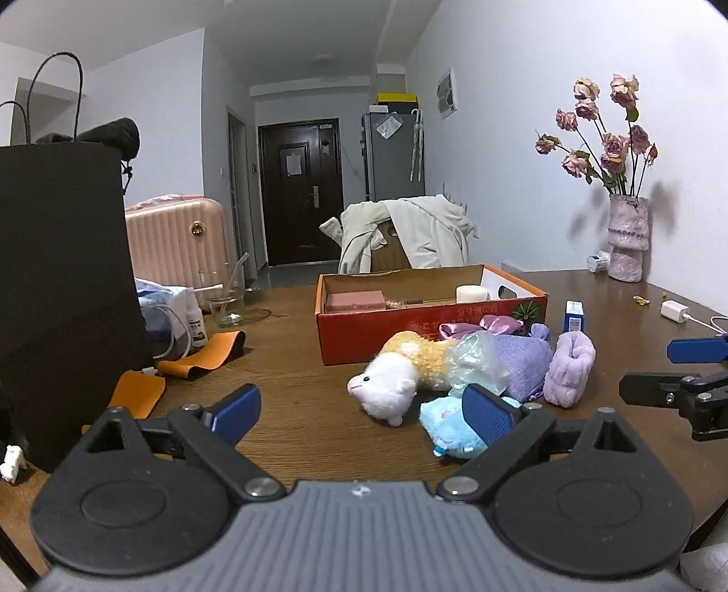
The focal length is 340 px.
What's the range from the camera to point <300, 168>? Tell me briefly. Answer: It's about 4.50 m away.
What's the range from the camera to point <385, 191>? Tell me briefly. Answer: It's about 3.08 m away.
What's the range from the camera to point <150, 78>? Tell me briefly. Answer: It's about 2.07 m away.
